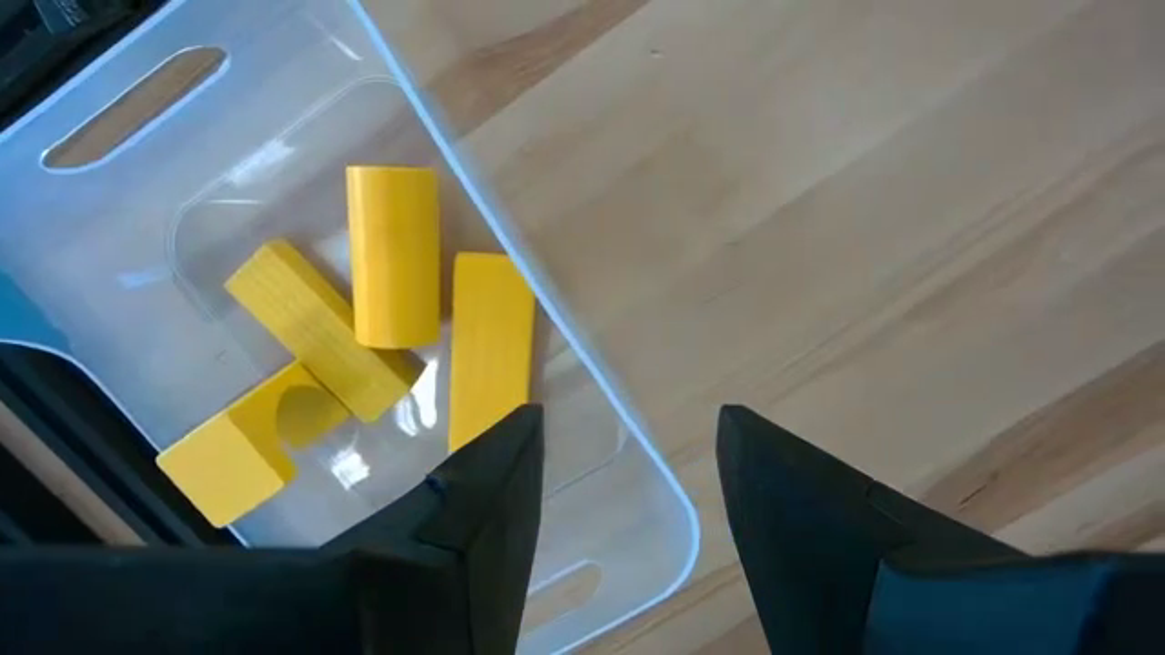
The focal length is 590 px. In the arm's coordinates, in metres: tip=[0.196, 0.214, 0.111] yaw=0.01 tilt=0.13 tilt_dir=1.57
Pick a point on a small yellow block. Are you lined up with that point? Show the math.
Small yellow block: at (492, 357)
Where the gripper would land: (613, 309)
Error right in the picture ~ -0.045 m
Error up in the picture ~ -0.014 m
Picture right, in the arm's axes = (cos(yaw), sin(yaw)) = (cos(0.01), sin(0.01)) = (1.000, 0.010)
Picture up, in the arm's axes = (-sin(yaw), cos(yaw)) = (-0.010, 1.000)
Move = error right * picture right + error up * picture up = -0.045 * (1.000, 0.010) + (-0.014) * (-0.010, 1.000) = (-0.045, -0.014) m
Goal = tip + move = (0.196, 0.214) + (-0.045, -0.014) = (0.151, 0.200) m
Length of the move = sqrt((-0.045)**2 + (-0.014)**2) = 0.047 m
Lined up (within 0.02 m)? 0.047 >= 0.02, so no
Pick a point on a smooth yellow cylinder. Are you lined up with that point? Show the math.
Smooth yellow cylinder: at (394, 221)
Where the gripper would land: (613, 309)
Error right in the picture ~ -0.074 m
Error up in the picture ~ 0.037 m
Picture right, in the arm's axes = (cos(yaw), sin(yaw)) = (cos(0.01), sin(0.01)) = (1.000, 0.010)
Picture up, in the arm's axes = (-sin(yaw), cos(yaw)) = (-0.010, 1.000)
Move = error right * picture right + error up * picture up = -0.074 * (1.000, 0.010) + 0.037 * (-0.010, 1.000) = (-0.074, 0.036) m
Goal = tip + move = (0.196, 0.214) + (-0.074, 0.036) = (0.122, 0.250) m
Length of the move = sqrt((-0.074)**2 + 0.036**2) = 0.082 m
Lined up (within 0.02 m)? 0.082 >= 0.02, so no
